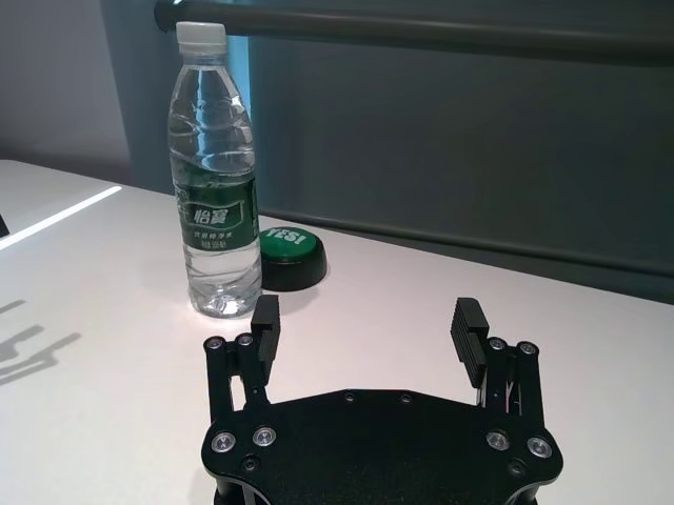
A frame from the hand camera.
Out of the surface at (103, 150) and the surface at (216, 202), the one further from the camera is the surface at (103, 150).
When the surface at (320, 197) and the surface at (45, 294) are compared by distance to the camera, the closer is the surface at (45, 294).
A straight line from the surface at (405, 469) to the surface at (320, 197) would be 38.6 inches long.
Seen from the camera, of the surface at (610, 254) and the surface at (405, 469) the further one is the surface at (610, 254).
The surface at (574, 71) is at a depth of 30.3 inches.
